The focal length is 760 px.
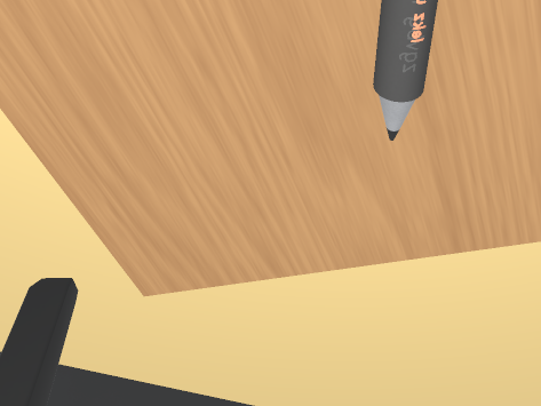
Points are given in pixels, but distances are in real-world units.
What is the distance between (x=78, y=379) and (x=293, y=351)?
0.19m

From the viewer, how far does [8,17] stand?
23.2cm

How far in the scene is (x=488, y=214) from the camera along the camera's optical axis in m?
0.27

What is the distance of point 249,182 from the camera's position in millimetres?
270

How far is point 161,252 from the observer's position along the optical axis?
30.4 centimetres

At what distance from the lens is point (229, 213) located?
28.3cm

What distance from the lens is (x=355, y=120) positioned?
243 mm

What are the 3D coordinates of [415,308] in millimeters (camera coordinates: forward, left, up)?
(312, -60, -44)

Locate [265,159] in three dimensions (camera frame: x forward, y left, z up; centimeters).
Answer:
(26.1, 0.1, 1.5)

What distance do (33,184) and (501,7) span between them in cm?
17.5

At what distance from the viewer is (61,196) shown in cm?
28.7

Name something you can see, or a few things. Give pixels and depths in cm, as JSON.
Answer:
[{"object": "marker", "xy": [407, 16], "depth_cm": 19.6}]

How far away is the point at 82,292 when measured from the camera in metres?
0.33
